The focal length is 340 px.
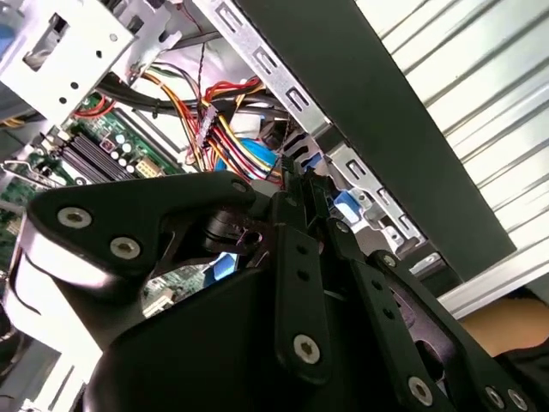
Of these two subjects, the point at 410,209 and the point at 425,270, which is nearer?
the point at 410,209

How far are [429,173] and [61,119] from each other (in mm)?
186

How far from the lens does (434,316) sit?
0.10 metres

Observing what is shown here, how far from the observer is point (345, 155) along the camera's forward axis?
0.17 meters

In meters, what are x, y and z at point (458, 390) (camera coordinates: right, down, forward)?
(0.046, 0.046, 0.083)

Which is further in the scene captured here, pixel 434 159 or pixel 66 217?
pixel 434 159

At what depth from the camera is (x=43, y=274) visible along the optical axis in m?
0.07

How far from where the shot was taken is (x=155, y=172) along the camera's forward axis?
0.33m

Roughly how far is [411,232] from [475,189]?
0.132 ft

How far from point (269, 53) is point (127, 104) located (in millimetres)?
150

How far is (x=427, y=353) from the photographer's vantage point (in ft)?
0.33

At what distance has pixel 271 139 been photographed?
1.010 ft

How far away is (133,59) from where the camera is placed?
0.25m

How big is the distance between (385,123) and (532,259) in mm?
396

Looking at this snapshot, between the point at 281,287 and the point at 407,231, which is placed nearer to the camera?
the point at 281,287

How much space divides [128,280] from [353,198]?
0.15m

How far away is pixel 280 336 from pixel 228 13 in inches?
5.11

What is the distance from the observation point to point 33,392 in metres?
0.35

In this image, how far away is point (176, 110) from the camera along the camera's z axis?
259mm

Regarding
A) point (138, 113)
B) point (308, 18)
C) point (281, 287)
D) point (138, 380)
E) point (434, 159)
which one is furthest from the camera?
point (138, 113)

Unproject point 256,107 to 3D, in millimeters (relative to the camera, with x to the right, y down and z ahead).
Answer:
(-12, -73, 257)

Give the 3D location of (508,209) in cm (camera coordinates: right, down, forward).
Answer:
(27.3, 0.5, 39.0)

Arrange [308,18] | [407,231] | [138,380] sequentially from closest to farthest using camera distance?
[138,380] < [308,18] < [407,231]
